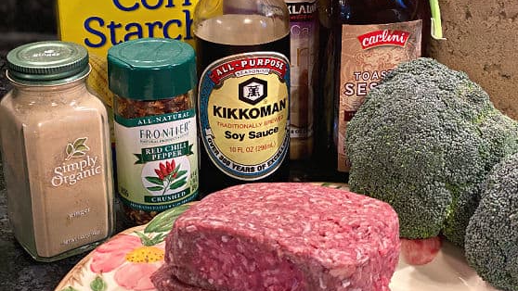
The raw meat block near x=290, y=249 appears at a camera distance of 64.8 centimeters.
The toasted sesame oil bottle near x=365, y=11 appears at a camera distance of 76.9 centimeters.
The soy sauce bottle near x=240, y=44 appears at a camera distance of 76.0 centimeters.
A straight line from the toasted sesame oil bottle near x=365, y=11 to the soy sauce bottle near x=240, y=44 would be 7.8 centimeters long.
